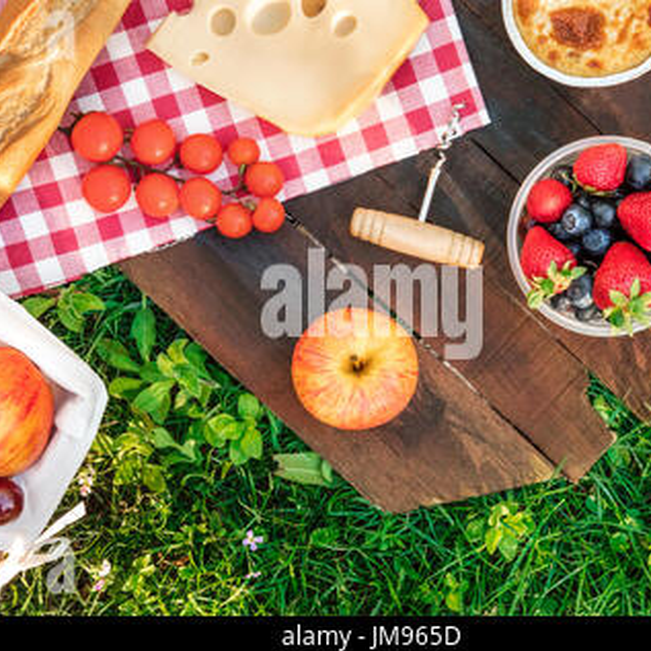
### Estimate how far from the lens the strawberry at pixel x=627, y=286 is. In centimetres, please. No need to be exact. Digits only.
72

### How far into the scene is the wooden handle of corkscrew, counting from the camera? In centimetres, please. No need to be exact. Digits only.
75

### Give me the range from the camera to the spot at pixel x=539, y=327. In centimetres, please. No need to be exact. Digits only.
81

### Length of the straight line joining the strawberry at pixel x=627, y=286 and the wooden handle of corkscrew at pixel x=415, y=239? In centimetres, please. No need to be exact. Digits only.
13

